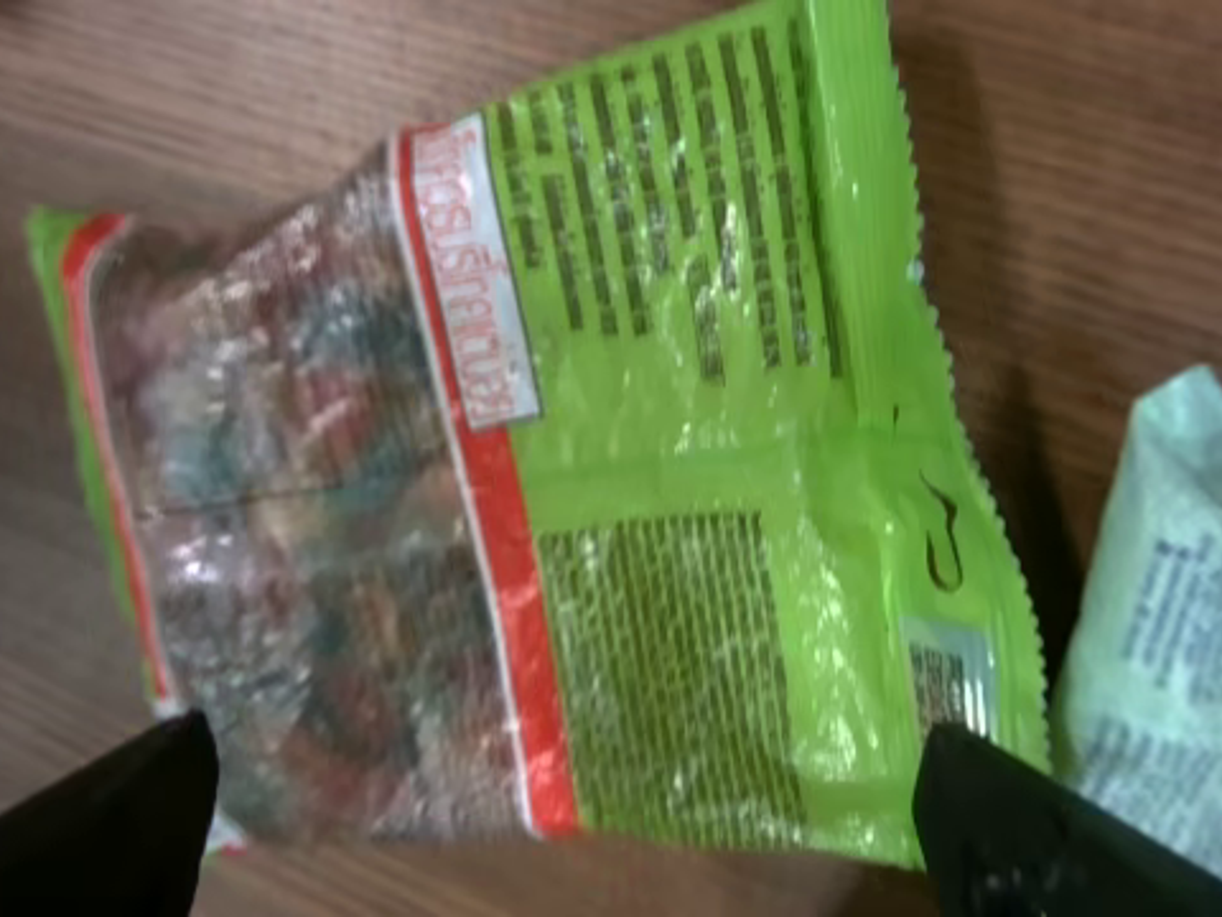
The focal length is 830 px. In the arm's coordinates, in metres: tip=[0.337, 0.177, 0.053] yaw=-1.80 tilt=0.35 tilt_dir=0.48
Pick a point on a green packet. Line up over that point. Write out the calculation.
Green packet: pixel (540, 500)
Where the gripper would land: (614, 650)
Gap right in the image ≈ -0.012 m
Gap up in the image ≈ 0.023 m
Image right, in the arm's axes = (cos(yaw), sin(yaw)) = (cos(-1.80), sin(-1.80)) = (-0.227, -0.974)
Image up, in the arm's axes = (-sin(yaw), cos(yaw)) = (0.974, -0.227)
Move = gap right · image right + gap up · image up = -0.012 · (-0.227, -0.974) + 0.023 · (0.974, -0.227) = (0.025, 0.006) m
Goal = tip + move = (0.337, 0.177) + (0.025, 0.006) = (0.362, 0.183) m
Distance to move = √(0.025² + 0.006²) = 0.026 m
Lined up already (within 0.02 m)? 0.026 ≥ 0.02, so no
